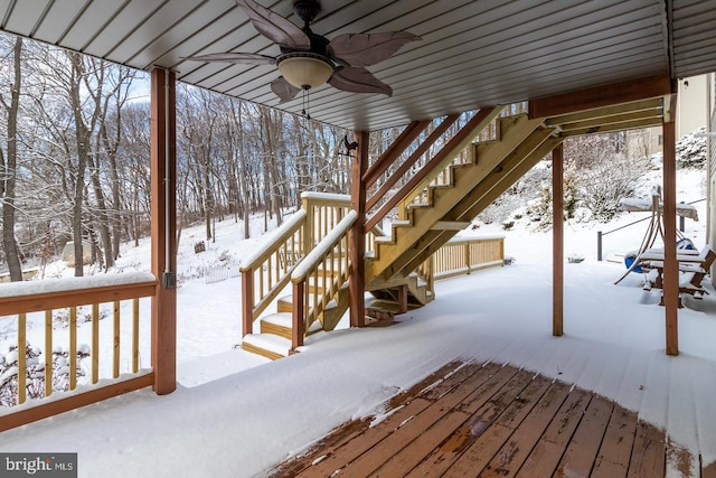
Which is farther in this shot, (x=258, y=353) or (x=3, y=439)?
(x=258, y=353)

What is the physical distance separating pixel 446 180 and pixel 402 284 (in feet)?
5.30

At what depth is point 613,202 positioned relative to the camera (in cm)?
1310

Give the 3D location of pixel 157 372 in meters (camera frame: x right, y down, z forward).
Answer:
(-1.47, 0.98, 2.71)

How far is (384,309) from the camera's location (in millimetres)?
5438

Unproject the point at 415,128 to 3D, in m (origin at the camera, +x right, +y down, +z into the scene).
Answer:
(0.65, -1.25, 4.19)

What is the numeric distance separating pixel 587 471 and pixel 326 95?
3.24 metres

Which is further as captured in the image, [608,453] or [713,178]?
[713,178]

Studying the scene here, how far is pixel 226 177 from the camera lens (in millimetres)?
17453

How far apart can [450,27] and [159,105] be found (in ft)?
6.97

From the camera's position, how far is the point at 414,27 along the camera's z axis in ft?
7.33

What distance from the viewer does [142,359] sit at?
19.6 feet

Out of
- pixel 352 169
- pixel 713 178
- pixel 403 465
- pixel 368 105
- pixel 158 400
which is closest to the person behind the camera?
pixel 403 465

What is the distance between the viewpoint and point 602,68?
2820 mm

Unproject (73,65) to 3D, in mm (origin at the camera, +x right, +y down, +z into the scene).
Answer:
(-6292, -3832, 8180)

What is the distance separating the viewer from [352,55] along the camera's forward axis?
1.90m

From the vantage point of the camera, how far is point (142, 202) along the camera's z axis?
46.2 feet

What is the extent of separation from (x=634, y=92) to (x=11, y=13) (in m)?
4.26

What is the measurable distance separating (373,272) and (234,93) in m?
2.48

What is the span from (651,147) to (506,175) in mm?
14763

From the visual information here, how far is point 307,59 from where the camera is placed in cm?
183

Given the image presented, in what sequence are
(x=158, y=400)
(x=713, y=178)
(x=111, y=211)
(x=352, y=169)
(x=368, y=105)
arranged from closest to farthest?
(x=158, y=400)
(x=368, y=105)
(x=352, y=169)
(x=713, y=178)
(x=111, y=211)

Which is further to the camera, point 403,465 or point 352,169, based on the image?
point 352,169
